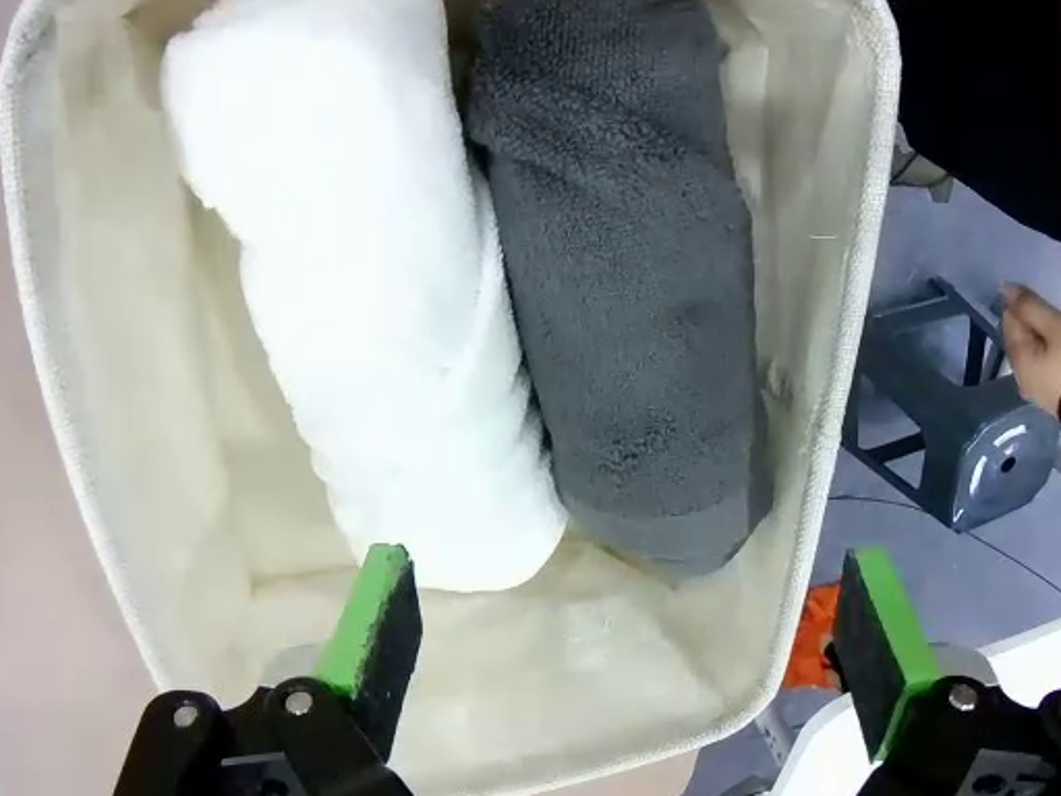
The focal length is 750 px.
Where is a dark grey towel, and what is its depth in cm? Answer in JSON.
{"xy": [593, 83], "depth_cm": 17.9}
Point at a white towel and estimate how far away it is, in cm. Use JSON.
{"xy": [309, 98], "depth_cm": 16.1}
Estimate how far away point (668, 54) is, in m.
0.18
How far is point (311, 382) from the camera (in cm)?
20.6
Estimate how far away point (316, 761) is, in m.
0.08
